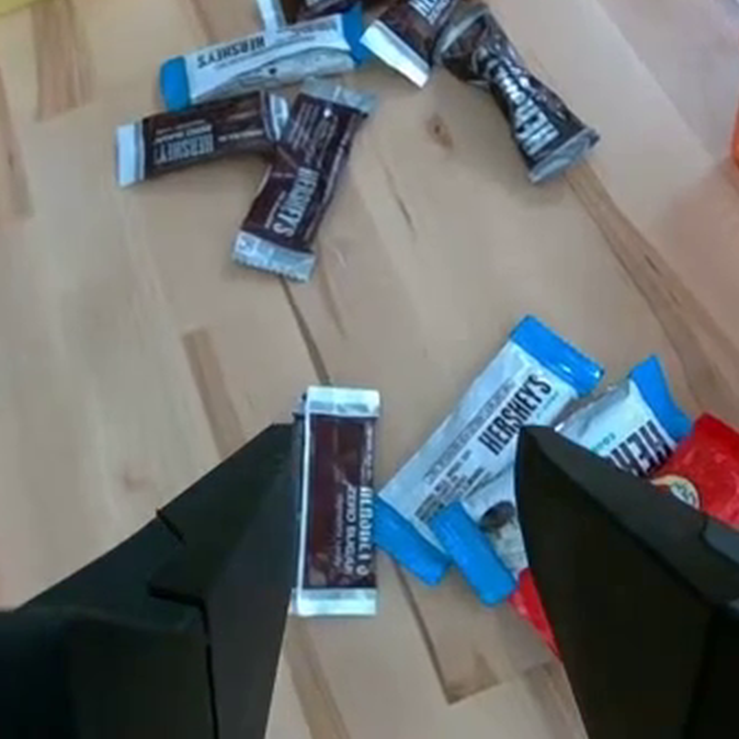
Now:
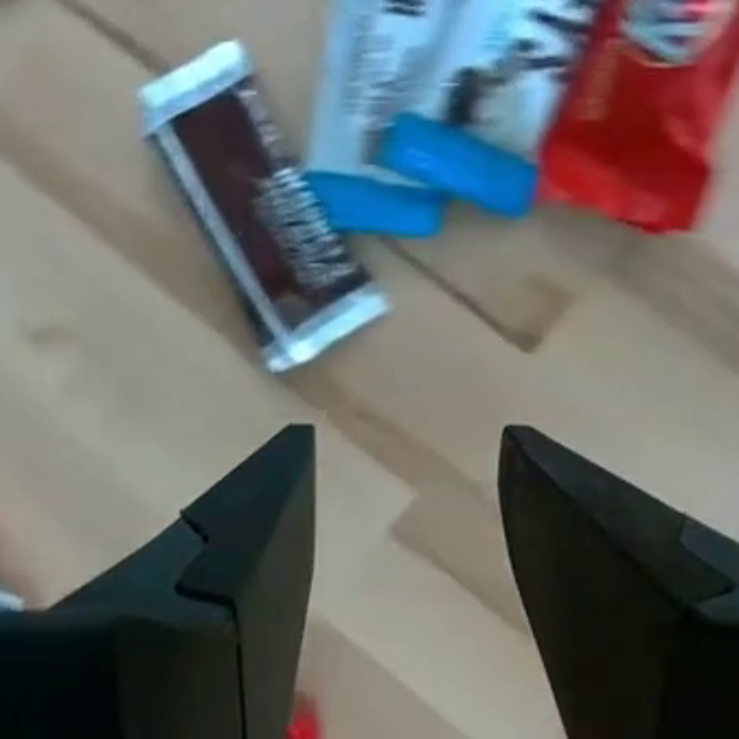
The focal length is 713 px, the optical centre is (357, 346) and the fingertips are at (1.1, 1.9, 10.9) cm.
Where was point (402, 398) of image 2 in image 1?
[349, 682]
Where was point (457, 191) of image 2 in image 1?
[460, 568]
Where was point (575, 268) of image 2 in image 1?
[506, 661]
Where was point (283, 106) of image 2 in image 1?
[386, 449]
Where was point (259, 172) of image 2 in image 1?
[351, 480]
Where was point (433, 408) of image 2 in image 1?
[365, 703]
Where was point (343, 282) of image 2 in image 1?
[358, 579]
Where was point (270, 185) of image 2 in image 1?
[352, 491]
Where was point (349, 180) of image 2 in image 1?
[400, 519]
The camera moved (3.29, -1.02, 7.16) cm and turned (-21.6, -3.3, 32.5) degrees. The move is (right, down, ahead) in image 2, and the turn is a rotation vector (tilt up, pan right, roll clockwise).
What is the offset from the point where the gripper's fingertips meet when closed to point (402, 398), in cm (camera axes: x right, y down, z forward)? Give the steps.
Same point in image 1: (349, 682)
Lens distortion: small
With the camera's turn undone = (349, 682) rotated by (21.6, 3.3, -32.5) degrees = (483, 351)
Parallax in x = 483 - 402 = 81 px
Pixels from centre = 483 - 357 = 126 px
Depth = (focal length · move right - pixels from centre · move ahead) / parallax = (713 · 3.29 - 126 · 7.16) / 81 = (2345.77 - 902.16) / 81 = 1443.61 / 81 = 17.8 cm
Right of the camera = (x - centre x) · depth / focal length = (402 - 357) · 17.8 / 713 = 1.1 cm
Down from the camera = (y - centre y) · depth / focal length = (398 - 346) · 17.8 / 713 = 1.3 cm
Offset = (right, down, depth) - fingertips = (1.1, 1.3, 17.8) - (1.1, 1.9, 10.9) = (0.0, -0.6, 6.9) cm
Is that point where the fingertips would close? no
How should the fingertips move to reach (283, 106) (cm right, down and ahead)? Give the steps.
Same point in image 1: (386, 449)
Lens distortion: small
With the camera's turn undone = (386, 449) rotated by (21.6, 3.3, -32.5) degrees = (402, 146)
Parallax in x = 402 - 283 = 119 px
Pixels from centre = 402 - 357 = 45 px
Depth = (focal length · move right - pixels from centre · move ahead) / parallax = (713 · 3.29 - 45 · 7.16) / 119 = (2345.77 - 322.2) / 119 = 2023.57 / 119 = 17.0 cm
Right of the camera = (x - centre x) · depth / focal length = (283 - 357) · 17.0 / 713 = -1.8 cm
Down from the camera = (y - centre y) · depth / focal length = (106 - 346) · 17.0 / 713 = -5.7 cm
Offset = (right, down, depth) - fingertips = (-1.8, -5.7, 17.0) - (1.1, 1.9, 10.9) = (-2.9, -7.6, 6.1) cm
Is that point where the fingertips would close? no
